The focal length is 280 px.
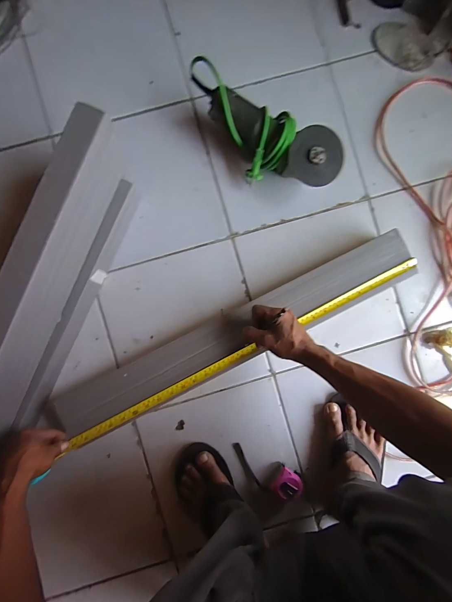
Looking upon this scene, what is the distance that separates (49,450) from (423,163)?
90.0 cm

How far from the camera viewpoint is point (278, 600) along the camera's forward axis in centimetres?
26.8

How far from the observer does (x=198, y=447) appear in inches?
20.49

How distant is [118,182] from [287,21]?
504 millimetres

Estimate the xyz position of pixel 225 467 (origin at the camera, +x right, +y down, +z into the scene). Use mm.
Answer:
(0, 343, 518)

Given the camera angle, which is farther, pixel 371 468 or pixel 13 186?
pixel 13 186

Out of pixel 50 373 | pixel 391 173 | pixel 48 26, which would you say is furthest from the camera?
pixel 48 26

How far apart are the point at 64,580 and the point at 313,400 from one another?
24.53 inches

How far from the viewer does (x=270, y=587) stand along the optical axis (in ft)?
0.953

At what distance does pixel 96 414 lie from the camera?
502mm

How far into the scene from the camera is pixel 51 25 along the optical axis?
699 millimetres

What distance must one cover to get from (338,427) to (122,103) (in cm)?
77.6

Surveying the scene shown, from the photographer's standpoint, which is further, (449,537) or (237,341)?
(237,341)

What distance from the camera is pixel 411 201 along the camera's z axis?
626 mm

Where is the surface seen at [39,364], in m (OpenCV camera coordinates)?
(-0.338, 0.124, 0.515)

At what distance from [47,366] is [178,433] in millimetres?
278

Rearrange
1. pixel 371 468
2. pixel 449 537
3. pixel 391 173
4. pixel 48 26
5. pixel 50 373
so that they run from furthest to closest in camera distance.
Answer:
1. pixel 48 26
2. pixel 391 173
3. pixel 50 373
4. pixel 371 468
5. pixel 449 537

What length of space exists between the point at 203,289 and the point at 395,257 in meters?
0.382

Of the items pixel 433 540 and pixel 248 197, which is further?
pixel 248 197

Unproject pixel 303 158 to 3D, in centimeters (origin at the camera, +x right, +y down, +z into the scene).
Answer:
(14.5, -24.8, 55.9)

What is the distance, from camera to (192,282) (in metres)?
0.606

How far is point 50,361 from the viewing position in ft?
1.743

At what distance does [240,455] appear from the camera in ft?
1.726
